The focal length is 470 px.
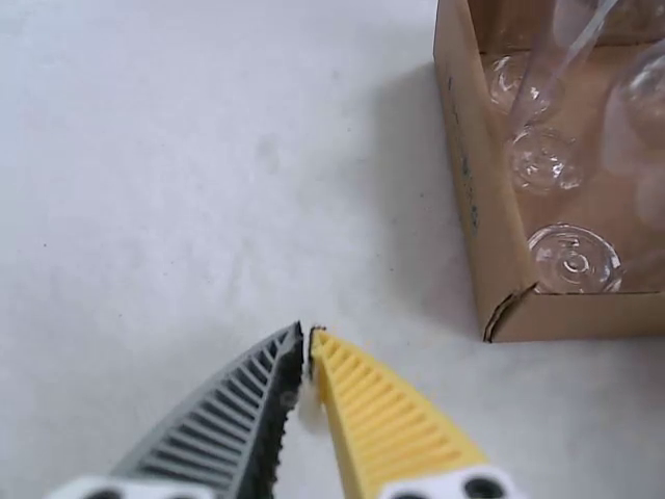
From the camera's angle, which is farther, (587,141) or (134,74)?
(134,74)

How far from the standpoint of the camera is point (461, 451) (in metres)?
0.088

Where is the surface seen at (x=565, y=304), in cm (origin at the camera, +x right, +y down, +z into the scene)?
(6.7, 1.5, 13.6)

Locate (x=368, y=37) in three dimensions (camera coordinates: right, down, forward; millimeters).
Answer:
(18, -110, 242)

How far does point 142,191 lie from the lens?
212 millimetres

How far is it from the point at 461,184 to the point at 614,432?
100mm

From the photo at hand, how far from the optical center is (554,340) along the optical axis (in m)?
0.166

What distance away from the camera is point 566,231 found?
18.8cm

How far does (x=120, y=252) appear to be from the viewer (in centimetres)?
19.8

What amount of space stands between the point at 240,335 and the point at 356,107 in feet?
0.389

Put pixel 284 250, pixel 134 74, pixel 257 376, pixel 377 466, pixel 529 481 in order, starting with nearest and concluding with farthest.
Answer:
pixel 377 466 < pixel 257 376 < pixel 529 481 < pixel 284 250 < pixel 134 74

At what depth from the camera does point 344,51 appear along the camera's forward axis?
0.239 metres

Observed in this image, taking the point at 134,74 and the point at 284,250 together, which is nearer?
the point at 284,250

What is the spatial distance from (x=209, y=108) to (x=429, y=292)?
140mm

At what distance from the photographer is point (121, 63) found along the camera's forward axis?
25.1cm

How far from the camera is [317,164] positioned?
8.23 inches

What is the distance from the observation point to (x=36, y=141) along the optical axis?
9.14 inches

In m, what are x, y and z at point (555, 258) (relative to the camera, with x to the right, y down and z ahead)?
(0.085, 0.002, 0.180)

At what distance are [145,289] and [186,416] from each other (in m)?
0.106

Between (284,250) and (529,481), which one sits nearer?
(529,481)

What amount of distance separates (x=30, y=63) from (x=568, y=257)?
0.289 meters

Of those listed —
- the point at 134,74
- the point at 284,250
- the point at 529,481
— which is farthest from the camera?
the point at 134,74

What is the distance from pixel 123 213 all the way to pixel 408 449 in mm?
168
